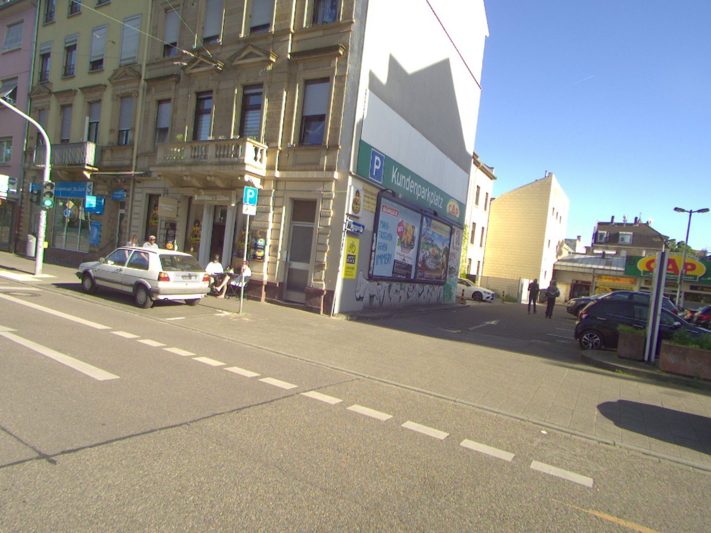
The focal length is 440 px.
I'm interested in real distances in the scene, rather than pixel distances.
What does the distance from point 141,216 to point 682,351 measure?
59.4ft

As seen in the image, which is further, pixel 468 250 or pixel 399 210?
pixel 468 250

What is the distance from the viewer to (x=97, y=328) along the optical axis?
7862mm

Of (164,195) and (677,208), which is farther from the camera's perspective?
(677,208)

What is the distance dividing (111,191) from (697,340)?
20.9 meters

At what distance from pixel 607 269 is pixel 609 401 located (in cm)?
4568

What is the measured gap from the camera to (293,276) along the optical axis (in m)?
14.2

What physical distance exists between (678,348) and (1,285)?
53.9ft

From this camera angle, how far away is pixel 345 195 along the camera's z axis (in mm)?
13001

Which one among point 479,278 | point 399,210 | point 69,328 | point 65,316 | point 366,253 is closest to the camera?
point 69,328

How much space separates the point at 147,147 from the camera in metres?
17.8

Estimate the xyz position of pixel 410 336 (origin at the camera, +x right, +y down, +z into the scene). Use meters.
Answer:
(1.41, 1.71, 11.14)

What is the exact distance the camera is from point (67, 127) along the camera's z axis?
21.4 m

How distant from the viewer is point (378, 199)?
571 inches

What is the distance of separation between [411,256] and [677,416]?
1133cm

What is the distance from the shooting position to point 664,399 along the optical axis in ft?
24.5

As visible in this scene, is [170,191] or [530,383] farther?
[170,191]

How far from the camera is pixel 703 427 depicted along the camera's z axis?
631 centimetres

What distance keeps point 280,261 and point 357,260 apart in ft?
8.07

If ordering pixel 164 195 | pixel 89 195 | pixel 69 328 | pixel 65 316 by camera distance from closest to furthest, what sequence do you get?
pixel 69 328 → pixel 65 316 → pixel 164 195 → pixel 89 195

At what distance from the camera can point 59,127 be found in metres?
21.6

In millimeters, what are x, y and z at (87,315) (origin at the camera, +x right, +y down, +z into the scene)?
(-5539, 981, 9029)

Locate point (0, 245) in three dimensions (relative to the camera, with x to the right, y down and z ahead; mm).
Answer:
(-19383, -1086, 23886)
